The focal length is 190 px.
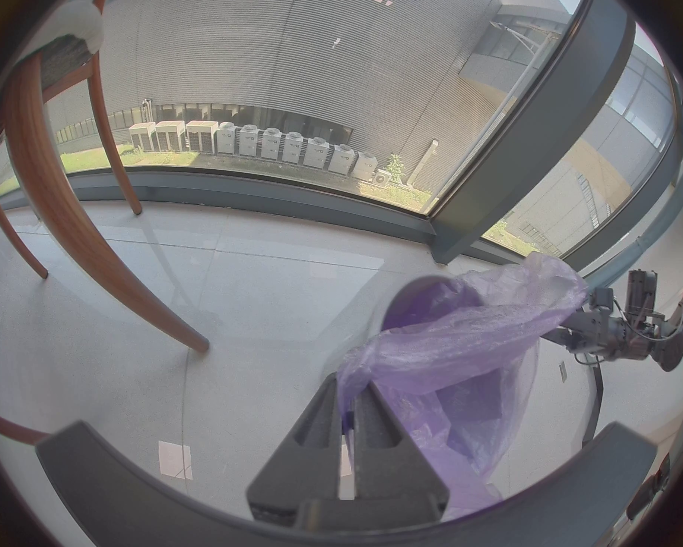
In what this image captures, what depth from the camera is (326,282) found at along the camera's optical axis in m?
0.435

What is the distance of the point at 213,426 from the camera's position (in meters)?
0.222

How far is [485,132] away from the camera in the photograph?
38.8 cm

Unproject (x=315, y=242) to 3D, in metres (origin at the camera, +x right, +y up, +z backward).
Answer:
(-0.064, 0.078, -0.486)

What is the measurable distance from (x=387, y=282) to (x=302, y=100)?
1.632 feet

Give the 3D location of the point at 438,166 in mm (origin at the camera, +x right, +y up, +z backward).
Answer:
(288, 318, -499)

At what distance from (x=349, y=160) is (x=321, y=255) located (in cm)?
27.6

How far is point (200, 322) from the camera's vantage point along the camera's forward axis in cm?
29.8

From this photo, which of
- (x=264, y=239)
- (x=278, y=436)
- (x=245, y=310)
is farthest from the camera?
(x=264, y=239)

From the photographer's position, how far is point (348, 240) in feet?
1.741

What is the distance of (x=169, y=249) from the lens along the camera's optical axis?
33.7 cm

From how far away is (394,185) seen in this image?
0.556 m

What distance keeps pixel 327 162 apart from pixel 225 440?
0.644m

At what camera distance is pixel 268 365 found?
0.305 meters

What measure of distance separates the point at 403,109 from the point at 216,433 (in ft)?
2.480

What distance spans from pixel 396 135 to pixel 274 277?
1.533 ft

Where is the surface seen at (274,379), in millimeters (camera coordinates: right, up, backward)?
(-115, -181, -297)

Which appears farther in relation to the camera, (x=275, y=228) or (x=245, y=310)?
(x=275, y=228)

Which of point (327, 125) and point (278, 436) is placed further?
point (327, 125)

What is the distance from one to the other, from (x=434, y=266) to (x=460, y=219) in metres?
0.174

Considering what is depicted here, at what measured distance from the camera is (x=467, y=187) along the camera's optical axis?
0.483 m

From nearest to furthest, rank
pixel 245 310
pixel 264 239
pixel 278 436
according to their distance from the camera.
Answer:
pixel 278 436 < pixel 245 310 < pixel 264 239

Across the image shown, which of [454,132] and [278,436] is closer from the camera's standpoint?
[278,436]
